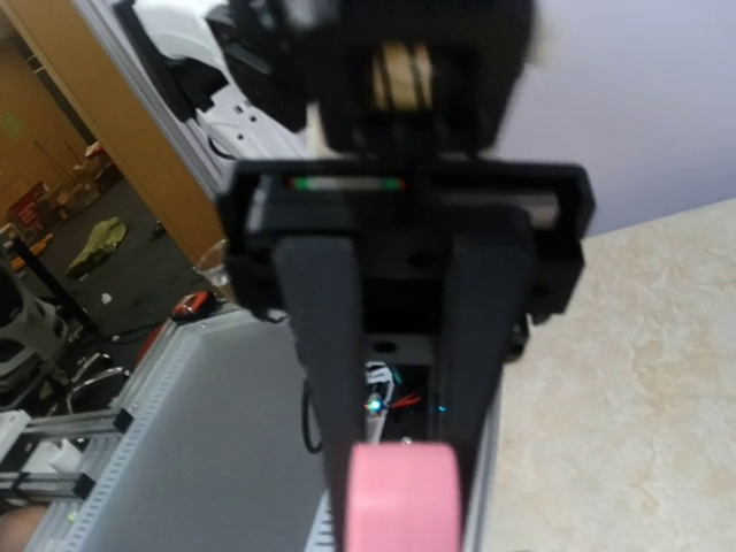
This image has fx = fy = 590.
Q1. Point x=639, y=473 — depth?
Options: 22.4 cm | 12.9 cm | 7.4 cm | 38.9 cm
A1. 38.9 cm

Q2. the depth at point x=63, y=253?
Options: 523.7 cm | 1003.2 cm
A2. 523.7 cm

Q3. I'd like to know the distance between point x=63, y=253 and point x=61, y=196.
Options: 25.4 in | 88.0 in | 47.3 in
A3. 25.4 in

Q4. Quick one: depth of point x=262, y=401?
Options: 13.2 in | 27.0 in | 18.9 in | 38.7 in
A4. 27.0 in

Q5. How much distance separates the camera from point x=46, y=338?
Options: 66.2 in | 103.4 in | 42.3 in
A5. 103.4 in

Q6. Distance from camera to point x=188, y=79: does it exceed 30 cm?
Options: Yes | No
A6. Yes

